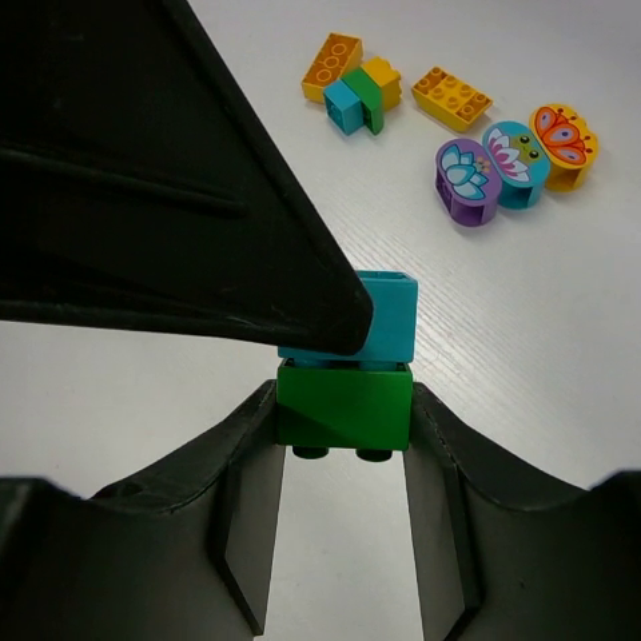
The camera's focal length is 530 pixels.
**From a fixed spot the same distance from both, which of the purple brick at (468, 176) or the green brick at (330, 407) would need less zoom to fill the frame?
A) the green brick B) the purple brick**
B) the purple brick

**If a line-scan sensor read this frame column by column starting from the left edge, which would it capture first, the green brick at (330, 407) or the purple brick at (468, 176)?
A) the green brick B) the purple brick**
A) the green brick

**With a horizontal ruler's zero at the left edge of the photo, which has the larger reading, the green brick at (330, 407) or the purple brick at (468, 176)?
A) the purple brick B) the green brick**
A) the purple brick

